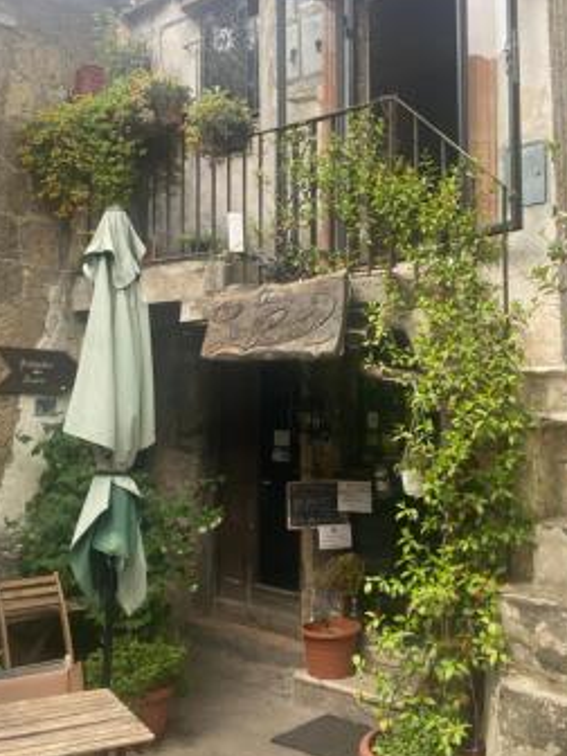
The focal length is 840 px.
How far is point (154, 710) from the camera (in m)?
5.254
